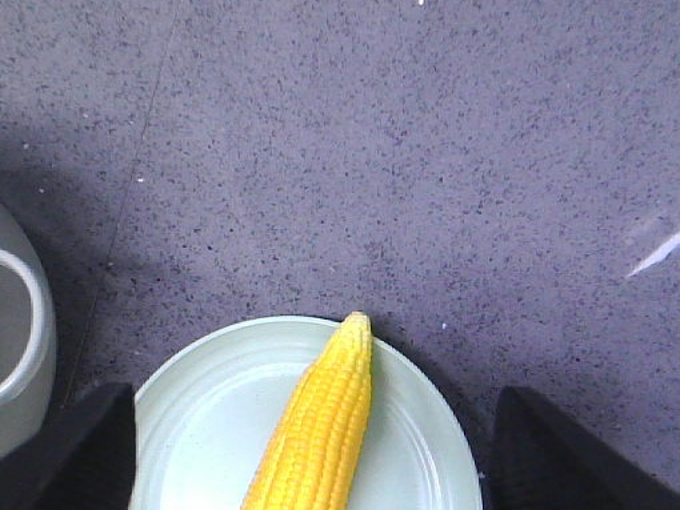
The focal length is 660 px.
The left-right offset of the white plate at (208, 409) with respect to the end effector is 0.06 meters to the left.
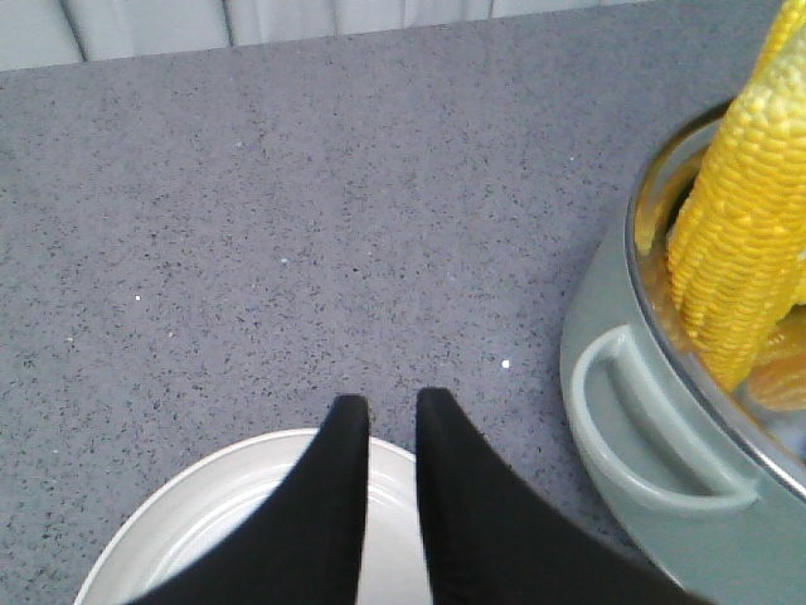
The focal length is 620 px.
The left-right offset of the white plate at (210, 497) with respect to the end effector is 0.08 meters to the left.
